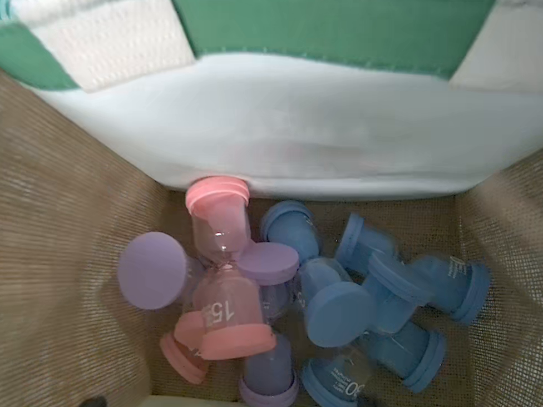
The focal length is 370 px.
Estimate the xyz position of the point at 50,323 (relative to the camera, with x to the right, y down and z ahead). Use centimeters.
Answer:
(-9.9, 5.0, 15.5)

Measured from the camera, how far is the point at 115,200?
207 mm

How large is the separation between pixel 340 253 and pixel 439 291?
67 millimetres

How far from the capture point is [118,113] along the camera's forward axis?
5.42 inches

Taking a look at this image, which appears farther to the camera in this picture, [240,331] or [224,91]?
[240,331]

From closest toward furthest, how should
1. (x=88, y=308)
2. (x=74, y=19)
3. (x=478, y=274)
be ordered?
(x=74, y=19) < (x=88, y=308) < (x=478, y=274)

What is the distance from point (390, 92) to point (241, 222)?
129 mm

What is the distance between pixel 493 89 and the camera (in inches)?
4.71

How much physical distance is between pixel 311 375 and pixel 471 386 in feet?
0.360

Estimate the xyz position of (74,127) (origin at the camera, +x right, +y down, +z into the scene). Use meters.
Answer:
(-0.090, -0.032, 0.161)

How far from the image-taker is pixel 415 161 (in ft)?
0.682

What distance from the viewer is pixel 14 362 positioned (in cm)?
13.0

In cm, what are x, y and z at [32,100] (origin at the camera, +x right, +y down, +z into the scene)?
(-9.1, -3.6, 13.2)

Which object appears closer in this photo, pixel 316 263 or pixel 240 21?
pixel 240 21

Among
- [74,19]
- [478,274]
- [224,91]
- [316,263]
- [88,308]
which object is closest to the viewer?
[74,19]

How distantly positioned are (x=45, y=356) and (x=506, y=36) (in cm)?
19.0

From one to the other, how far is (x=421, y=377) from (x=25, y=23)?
27.1 centimetres

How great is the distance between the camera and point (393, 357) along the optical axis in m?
0.258

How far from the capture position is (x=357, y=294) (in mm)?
216

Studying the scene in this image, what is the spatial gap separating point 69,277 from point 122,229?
2.11 inches

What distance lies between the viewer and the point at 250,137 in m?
0.167

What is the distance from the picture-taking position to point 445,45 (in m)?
0.101

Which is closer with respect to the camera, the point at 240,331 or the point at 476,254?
the point at 240,331
